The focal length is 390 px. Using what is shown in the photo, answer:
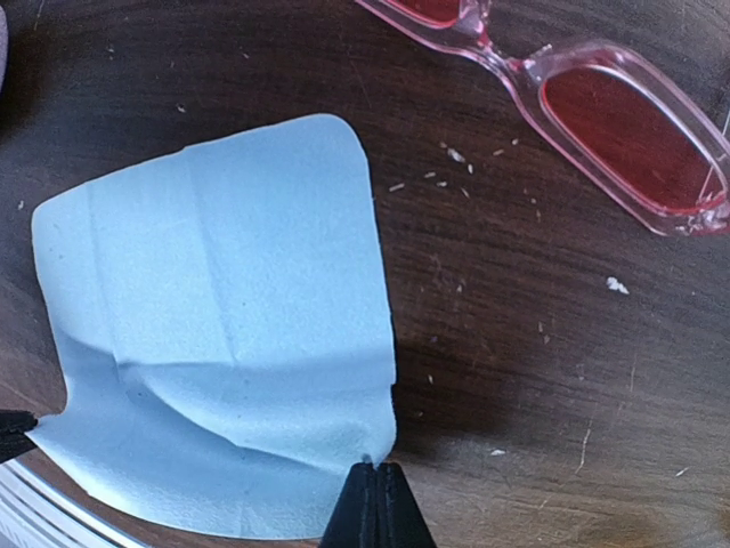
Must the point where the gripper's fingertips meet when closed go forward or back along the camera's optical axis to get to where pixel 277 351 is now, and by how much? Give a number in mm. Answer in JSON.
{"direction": "forward", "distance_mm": 20}

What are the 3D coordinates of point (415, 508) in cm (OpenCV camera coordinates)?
(0.9, 4.8, 6.8)

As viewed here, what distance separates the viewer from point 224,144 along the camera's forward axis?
0.10 metres

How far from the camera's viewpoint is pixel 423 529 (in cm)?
6.2

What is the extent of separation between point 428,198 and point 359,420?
0.207 ft

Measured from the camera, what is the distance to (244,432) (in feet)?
0.34

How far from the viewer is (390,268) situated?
0.345 ft

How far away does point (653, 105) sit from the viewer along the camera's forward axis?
89mm

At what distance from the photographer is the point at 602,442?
0.11 meters

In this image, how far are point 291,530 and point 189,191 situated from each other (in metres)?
0.10

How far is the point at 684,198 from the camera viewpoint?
0.09m

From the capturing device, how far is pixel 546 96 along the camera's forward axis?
0.305ft

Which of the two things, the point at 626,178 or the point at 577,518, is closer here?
the point at 626,178

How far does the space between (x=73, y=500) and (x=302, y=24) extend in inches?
9.75

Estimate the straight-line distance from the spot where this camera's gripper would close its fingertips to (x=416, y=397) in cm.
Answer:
2.8

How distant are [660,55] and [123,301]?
0.20 meters

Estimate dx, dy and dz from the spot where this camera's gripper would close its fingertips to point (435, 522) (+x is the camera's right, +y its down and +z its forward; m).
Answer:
(0.022, 0.037, 0.027)

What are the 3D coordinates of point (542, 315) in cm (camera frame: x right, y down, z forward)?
(4.9, 1.3, 10.3)

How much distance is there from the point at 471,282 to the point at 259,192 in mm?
64

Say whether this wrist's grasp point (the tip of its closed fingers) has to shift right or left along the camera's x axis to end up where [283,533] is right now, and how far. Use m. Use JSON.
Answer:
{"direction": "left", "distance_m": 0.024}

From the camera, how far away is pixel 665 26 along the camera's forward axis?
0.08m

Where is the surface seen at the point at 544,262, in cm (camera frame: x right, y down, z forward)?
(4.9, -0.3, 10.1)

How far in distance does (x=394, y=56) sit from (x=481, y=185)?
4.3 cm
